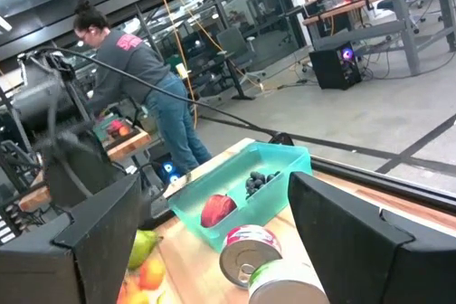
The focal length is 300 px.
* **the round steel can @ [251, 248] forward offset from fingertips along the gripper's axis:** 21cm
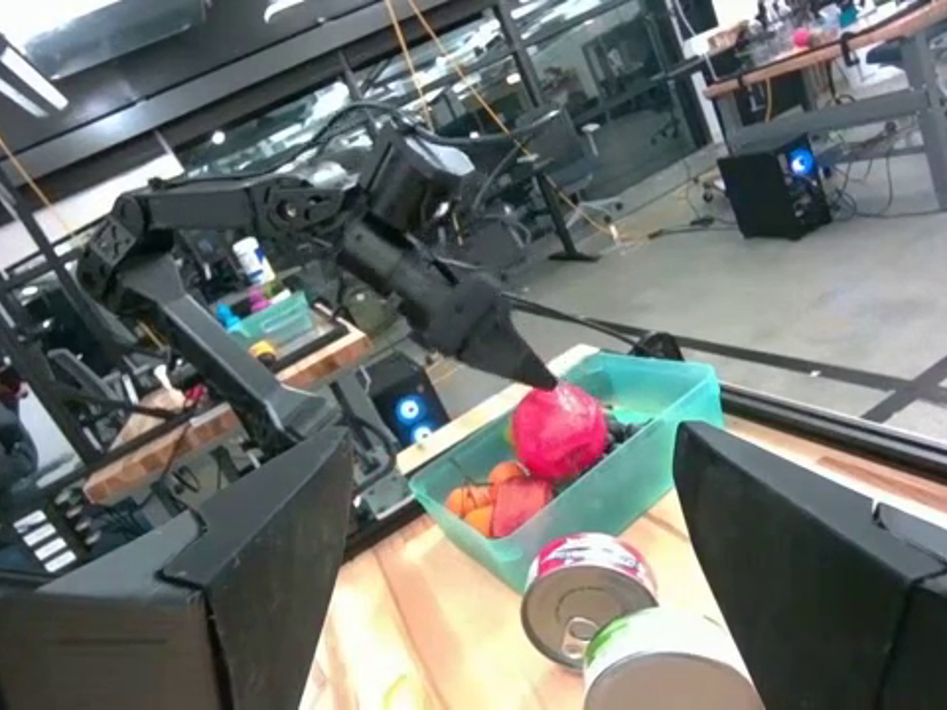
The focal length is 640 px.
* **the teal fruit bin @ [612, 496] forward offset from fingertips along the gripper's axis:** 33cm
